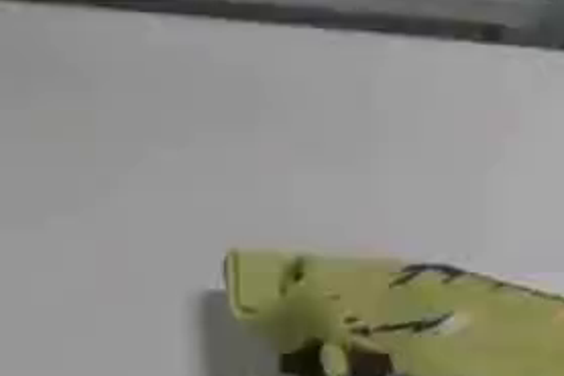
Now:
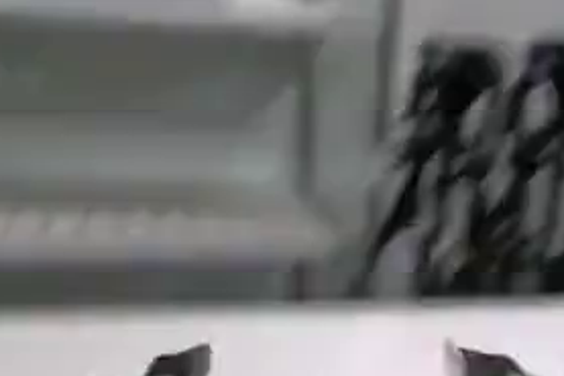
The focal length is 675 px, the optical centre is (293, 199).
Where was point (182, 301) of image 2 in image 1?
hidden
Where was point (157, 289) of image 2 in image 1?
hidden
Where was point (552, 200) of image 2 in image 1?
out of view
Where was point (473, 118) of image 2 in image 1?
out of view
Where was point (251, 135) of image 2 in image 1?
out of view
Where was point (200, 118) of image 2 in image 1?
out of view
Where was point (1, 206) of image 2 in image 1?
out of view
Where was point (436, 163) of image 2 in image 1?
out of view
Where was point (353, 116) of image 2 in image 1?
out of view
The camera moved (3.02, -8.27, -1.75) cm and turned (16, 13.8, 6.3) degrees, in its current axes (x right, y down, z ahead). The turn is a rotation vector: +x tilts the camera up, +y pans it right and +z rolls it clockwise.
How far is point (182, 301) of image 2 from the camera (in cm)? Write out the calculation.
In image 1: hidden, so can't triangulate
Depth: about 144.7 cm
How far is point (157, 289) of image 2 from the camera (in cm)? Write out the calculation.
In image 1: hidden, so can't triangulate
Depth: about 143.0 cm
